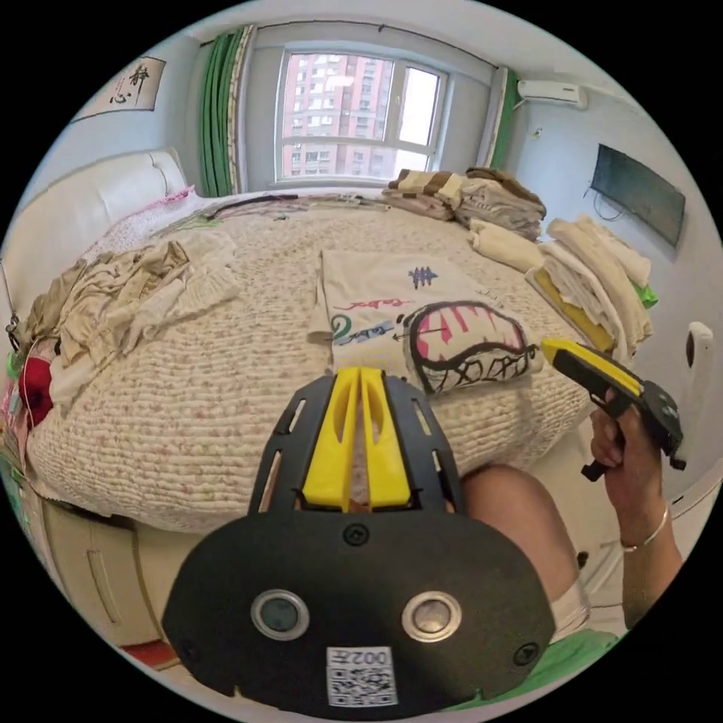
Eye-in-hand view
Camera-wise, the surface at (469,256) or the surface at (327,254), which is closer?
=> surface at (327,254)
what is distance of the surface at (490,382) to the camera
I need it in mm.
=> 223
Depth estimate for the surface at (341,313), please. I need it in mm.
=> 229
Estimate how far from the lens the surface at (235,234) is. I need it in mm.
=> 516
Is the surface at (529,446) in front of the surface at (297,482), as seen from the camera? Answer yes or no.
=> No
Please give distance of the surface at (341,313) from the surface at (529,446). I need it in mm.
=> 326
